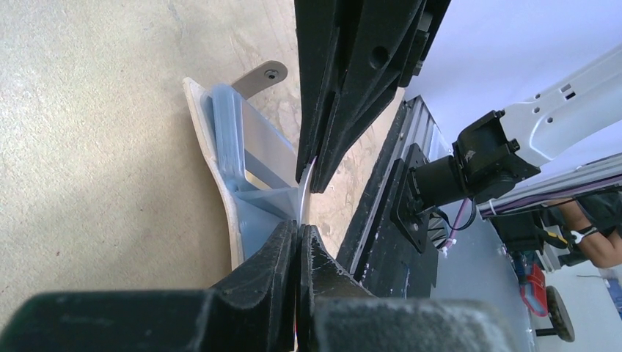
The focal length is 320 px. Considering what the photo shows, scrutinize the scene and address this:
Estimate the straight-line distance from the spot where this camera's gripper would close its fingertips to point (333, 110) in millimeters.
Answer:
59

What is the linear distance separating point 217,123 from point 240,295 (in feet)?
0.43

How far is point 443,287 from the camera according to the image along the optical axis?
1.362 ft

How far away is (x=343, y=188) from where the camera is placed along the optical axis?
33.0cm

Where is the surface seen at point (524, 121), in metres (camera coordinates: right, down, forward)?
(0.225, -0.060, 0.337)

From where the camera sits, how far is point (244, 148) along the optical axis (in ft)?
0.65

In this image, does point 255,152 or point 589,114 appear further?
point 589,114

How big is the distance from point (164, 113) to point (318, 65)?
112 mm

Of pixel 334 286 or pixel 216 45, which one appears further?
pixel 216 45

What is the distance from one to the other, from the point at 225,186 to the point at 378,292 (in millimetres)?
203

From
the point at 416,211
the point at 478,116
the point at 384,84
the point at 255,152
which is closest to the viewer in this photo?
the point at 384,84

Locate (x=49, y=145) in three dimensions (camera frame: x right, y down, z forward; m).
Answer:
(-0.123, -0.015, 0.145)

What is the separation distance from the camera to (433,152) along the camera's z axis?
0.60 meters

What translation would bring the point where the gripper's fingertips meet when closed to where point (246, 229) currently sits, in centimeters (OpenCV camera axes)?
(-2.9, 0.3, 2.1)

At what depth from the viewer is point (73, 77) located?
16.4 cm

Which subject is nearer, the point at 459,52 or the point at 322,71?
the point at 322,71

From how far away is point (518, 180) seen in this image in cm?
36.4

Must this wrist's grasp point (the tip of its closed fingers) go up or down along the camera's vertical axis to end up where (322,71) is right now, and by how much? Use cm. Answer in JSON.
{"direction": "up", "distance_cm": 7.2}

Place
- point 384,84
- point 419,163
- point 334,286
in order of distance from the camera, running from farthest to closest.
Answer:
point 419,163, point 384,84, point 334,286

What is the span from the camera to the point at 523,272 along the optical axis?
77.2 centimetres

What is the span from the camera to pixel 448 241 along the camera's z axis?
47.7 centimetres

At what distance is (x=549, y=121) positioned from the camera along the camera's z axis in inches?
12.72

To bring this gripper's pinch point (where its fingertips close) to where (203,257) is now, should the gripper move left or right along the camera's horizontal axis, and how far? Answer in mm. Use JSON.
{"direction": "left", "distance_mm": 58}

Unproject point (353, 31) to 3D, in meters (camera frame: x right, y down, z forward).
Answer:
(0.016, -0.061, 0.131)

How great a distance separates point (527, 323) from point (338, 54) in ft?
2.71

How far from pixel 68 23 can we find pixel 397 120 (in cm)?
45.8
